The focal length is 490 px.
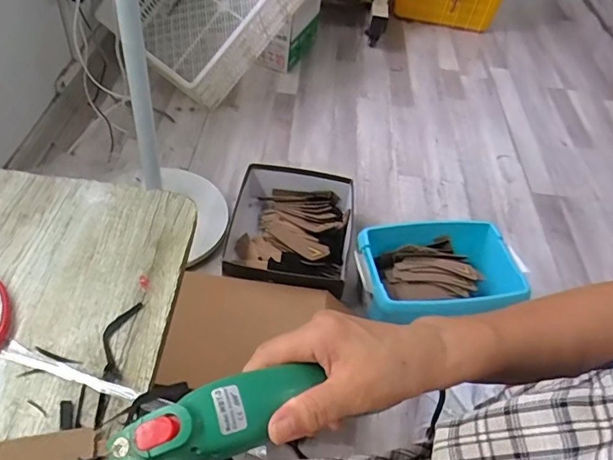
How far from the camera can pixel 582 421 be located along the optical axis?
0.239 m

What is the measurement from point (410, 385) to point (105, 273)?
329 millimetres

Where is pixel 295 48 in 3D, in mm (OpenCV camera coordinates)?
(-41, -678, 1840)

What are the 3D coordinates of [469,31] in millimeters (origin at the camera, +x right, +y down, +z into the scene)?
(718, -874, 2198)

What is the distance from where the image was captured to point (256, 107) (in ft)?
5.559

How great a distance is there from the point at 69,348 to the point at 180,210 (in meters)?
0.190

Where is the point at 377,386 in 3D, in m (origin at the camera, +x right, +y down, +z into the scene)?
(0.043, 0.094, 0.296)

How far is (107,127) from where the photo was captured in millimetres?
1458

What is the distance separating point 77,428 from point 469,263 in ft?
2.976

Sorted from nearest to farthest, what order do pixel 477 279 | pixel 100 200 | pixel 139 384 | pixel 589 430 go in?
pixel 589 430, pixel 139 384, pixel 100 200, pixel 477 279

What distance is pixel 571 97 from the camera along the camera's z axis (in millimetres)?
1927

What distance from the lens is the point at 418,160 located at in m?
1.559

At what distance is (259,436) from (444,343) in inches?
5.27

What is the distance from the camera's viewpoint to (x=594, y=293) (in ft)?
1.236

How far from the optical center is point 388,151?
1596mm

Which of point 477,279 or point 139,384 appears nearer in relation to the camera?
point 139,384

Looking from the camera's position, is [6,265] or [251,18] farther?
[251,18]

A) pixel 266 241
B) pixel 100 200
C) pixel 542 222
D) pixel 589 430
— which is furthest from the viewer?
pixel 542 222

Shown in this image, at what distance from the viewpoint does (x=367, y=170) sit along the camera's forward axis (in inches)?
59.82

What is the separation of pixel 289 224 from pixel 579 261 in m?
0.792

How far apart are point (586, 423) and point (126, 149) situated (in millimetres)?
1442

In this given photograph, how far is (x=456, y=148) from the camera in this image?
62.26 inches
